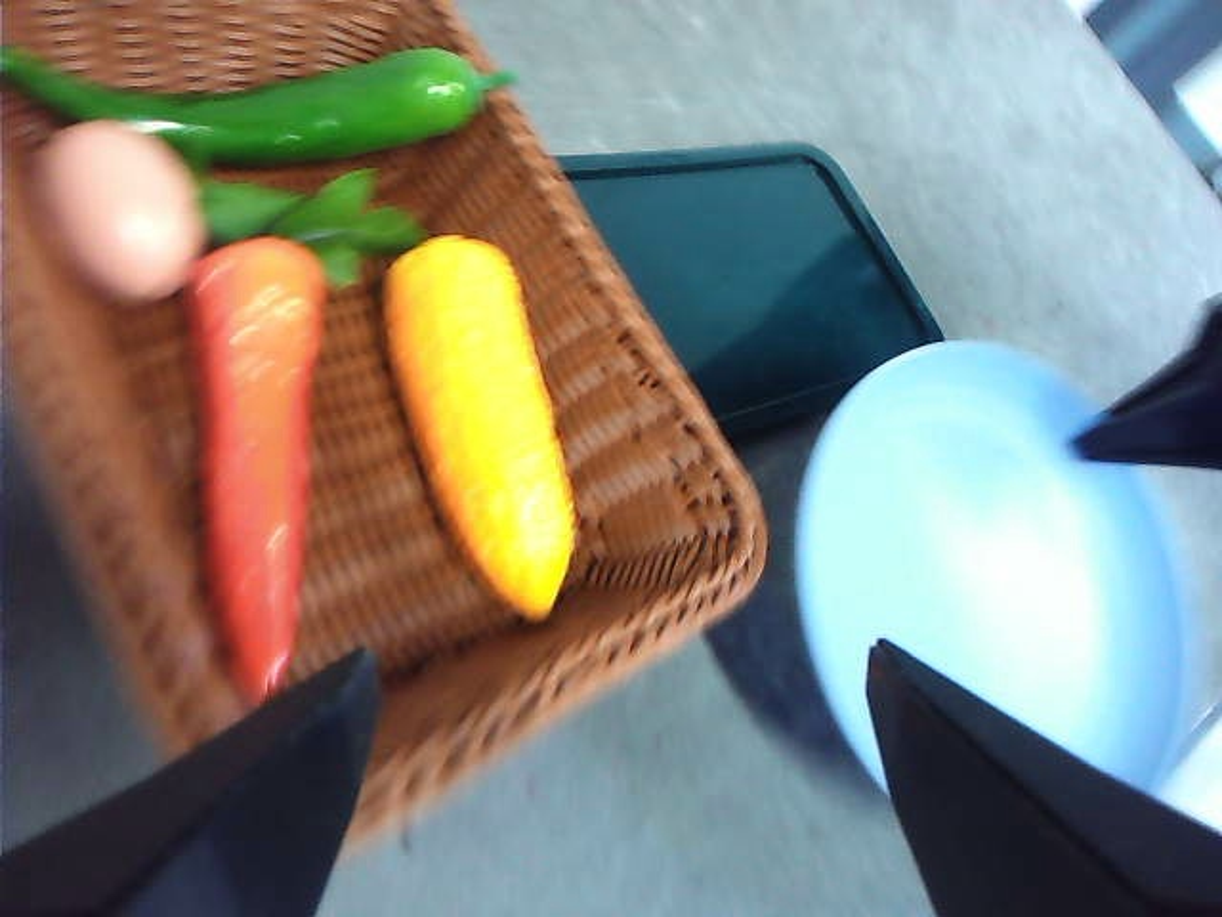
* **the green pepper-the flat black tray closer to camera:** green pepper
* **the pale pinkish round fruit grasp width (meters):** 0.045
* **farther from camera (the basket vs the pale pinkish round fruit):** basket
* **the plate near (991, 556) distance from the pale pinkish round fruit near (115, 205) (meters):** 0.359
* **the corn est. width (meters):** 0.047
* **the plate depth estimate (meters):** 0.383
